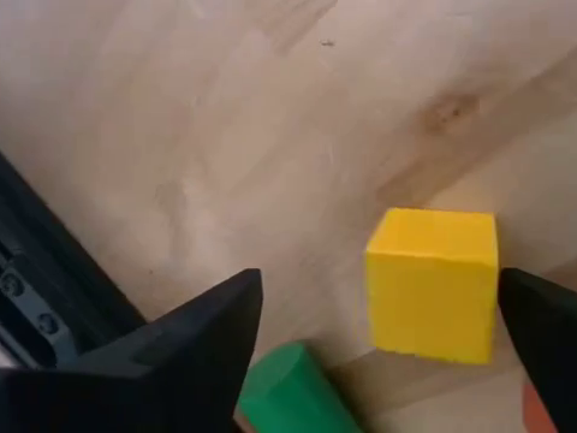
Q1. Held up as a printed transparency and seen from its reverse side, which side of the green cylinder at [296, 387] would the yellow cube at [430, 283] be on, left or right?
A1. Left

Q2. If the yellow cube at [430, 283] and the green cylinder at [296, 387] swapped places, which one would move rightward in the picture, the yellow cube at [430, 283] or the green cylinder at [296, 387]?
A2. The green cylinder

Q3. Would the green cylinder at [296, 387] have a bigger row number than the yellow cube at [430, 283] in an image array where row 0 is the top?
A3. Yes

